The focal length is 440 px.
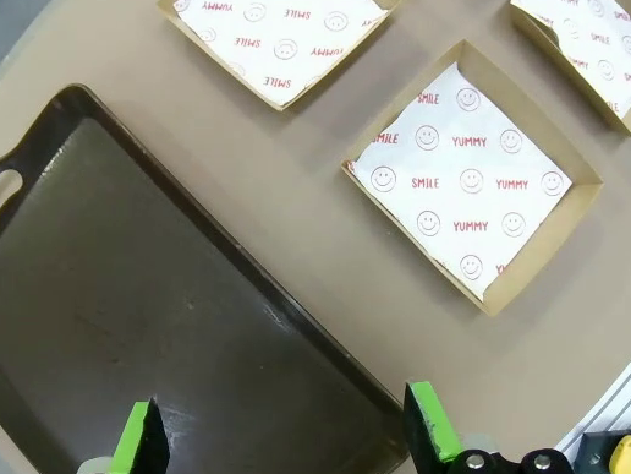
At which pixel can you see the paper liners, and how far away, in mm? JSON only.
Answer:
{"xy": [470, 183], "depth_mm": 306}

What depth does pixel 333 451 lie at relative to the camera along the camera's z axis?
0.305 metres

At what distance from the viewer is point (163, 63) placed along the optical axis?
32.6 centimetres

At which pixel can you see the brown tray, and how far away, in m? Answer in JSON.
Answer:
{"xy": [147, 281], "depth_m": 0.318}

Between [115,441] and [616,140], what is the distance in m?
0.488

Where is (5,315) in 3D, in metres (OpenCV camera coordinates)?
(-0.284, 0.069, 0.331)

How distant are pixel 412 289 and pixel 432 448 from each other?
207 millimetres

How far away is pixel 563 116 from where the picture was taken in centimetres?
30.2

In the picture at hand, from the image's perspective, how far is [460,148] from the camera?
1.010 ft

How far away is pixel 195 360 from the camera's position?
0.314 meters

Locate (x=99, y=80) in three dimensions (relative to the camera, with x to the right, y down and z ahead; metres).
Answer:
(-0.182, -0.137, 0.331)

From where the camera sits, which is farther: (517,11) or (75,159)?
(75,159)

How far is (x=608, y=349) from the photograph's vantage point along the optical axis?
0.294 metres

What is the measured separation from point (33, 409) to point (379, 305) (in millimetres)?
325

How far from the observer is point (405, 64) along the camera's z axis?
0.312 metres

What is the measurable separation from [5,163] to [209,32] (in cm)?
20.8

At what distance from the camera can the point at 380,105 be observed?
313 millimetres
